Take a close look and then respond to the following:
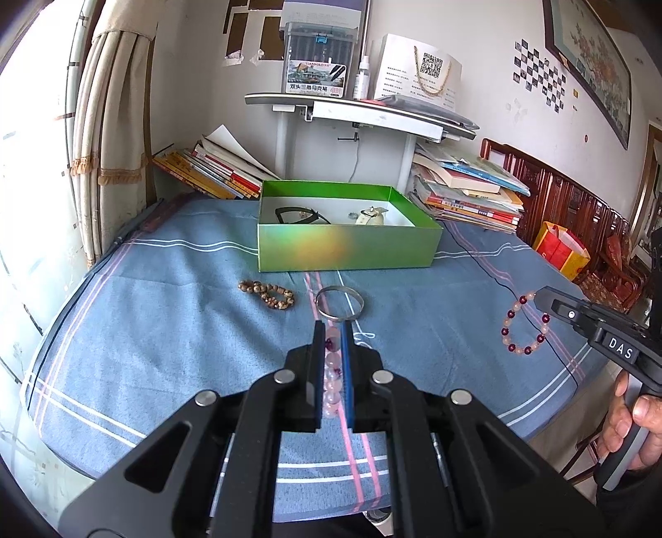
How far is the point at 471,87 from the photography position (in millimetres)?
592

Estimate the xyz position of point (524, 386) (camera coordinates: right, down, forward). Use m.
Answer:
(0.232, 0.148, 0.211)

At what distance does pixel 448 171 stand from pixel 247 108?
0.533m

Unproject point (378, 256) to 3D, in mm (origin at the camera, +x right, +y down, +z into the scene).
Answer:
(71, -9, 369)

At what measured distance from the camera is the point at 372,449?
164 millimetres

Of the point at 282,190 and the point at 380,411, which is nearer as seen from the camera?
the point at 380,411

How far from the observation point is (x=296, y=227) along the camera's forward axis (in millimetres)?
315

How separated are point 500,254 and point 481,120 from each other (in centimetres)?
52.3

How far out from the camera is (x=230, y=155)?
48.5cm

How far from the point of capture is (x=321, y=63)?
415 millimetres

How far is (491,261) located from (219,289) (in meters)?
0.502

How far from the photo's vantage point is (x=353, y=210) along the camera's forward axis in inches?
20.61

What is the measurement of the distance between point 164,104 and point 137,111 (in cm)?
19.2

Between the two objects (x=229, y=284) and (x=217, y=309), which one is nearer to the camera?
(x=217, y=309)

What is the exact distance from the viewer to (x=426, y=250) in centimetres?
38.4

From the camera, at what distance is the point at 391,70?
1.538 feet

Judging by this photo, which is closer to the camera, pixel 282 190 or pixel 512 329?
pixel 512 329

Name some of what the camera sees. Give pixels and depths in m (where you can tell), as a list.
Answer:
- pale watch (370, 215): 0.414 m
- open green box (346, 248): 0.350 m
- curtain (104, 137)
- white shelf stand (356, 110): 0.370 m
- silver bangle (339, 304)
- brown bead bracelet (268, 292)
